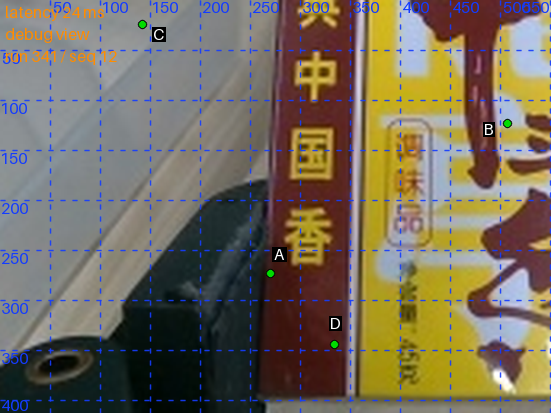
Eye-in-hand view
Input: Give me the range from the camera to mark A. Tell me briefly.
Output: 88 mm or so.
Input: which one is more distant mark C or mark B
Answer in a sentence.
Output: The farther one is mark C.
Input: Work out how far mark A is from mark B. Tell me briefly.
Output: Straight line: 36 mm.
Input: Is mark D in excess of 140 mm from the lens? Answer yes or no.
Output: no
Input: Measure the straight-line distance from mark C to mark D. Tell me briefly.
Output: About 258 mm.
